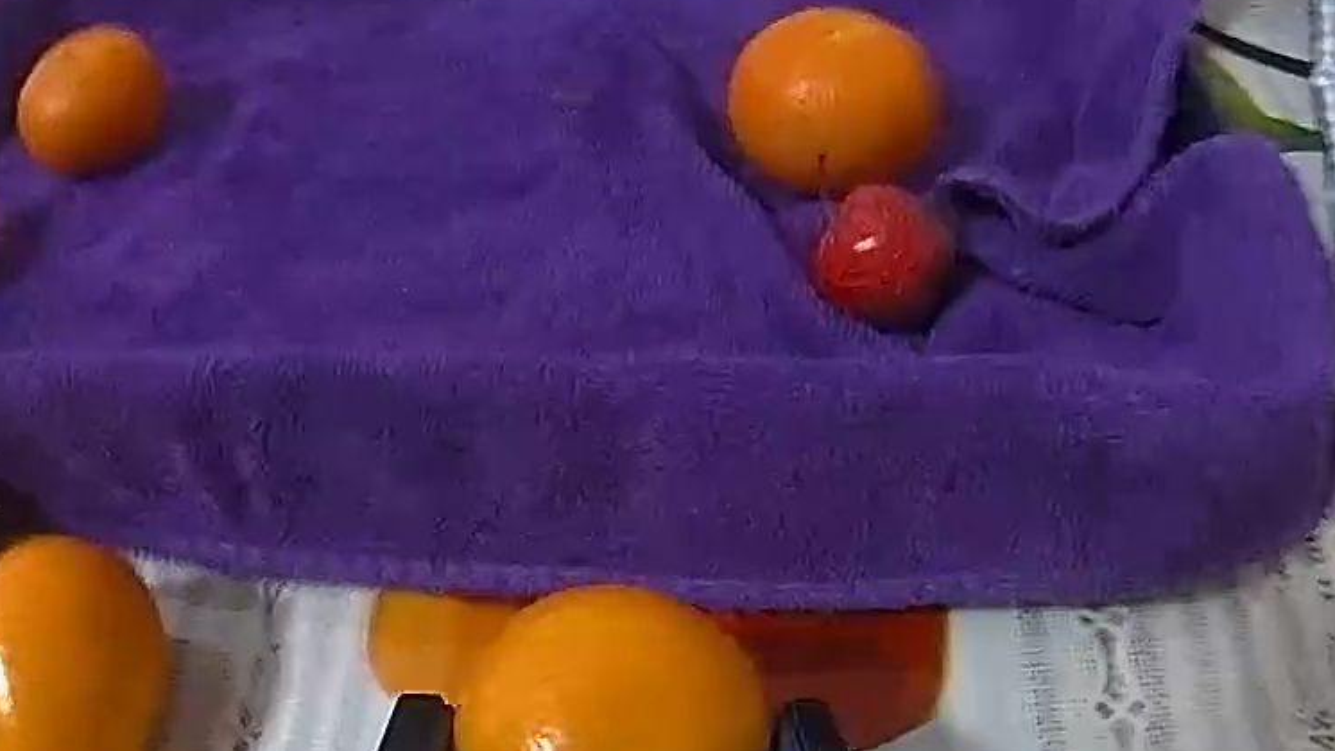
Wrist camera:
the red cherry tomato at x=884, y=253 → the orange at x=611, y=750 length (cm) ... 9.7
the red cherry tomato measured width (cm) ... 2.2
larger camera distance the red cherry tomato or the orange ... red cherry tomato
